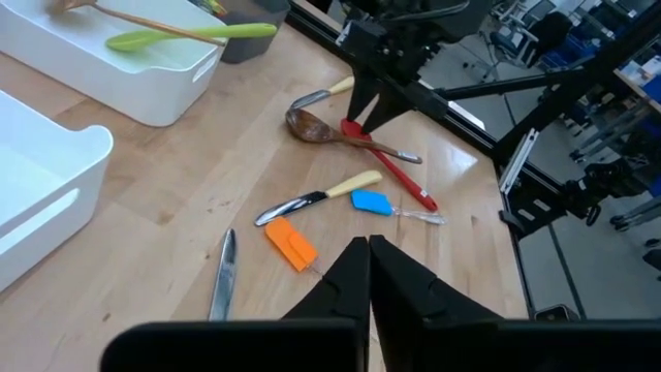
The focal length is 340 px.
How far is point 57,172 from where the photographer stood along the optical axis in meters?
0.27

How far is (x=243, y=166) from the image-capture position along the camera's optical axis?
381 mm

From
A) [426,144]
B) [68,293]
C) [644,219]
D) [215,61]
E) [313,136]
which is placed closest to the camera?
[68,293]

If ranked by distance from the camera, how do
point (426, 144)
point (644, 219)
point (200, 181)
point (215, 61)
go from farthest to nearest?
point (644, 219) → point (426, 144) → point (215, 61) → point (200, 181)

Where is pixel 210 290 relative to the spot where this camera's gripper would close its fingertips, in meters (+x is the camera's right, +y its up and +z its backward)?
(-0.113, -0.065, -0.169)

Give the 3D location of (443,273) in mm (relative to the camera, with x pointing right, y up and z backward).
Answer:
(145, -110, -438)

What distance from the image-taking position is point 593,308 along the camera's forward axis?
2297 mm

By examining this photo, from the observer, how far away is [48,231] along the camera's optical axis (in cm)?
21.5

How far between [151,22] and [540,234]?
9.658 ft

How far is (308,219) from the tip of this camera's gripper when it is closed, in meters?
0.27

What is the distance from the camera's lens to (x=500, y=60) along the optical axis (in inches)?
167.25

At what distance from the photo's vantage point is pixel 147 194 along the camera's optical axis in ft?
0.99

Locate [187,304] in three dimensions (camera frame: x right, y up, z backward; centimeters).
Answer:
(-11.5, -9.0, -26.3)

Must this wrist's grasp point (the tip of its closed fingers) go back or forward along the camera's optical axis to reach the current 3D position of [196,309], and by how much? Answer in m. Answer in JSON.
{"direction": "forward", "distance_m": 0.154}

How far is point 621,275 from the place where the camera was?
286.3 cm

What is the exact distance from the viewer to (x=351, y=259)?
86 mm

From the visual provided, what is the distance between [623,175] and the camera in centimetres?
71.4

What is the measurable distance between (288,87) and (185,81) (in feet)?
0.72

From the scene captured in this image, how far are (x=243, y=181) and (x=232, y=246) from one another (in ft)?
0.28

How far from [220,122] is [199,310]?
0.23m

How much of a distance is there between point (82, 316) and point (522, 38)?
4.91m

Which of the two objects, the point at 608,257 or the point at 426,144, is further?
the point at 608,257

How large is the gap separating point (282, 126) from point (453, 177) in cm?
33.9

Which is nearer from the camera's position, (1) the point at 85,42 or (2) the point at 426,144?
(1) the point at 85,42

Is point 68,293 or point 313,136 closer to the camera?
point 68,293

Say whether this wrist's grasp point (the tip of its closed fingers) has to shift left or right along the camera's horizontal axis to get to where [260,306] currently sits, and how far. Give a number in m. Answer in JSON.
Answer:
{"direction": "left", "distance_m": 0.073}

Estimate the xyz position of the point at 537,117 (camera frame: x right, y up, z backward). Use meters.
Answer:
(0.424, 0.150, -0.688)
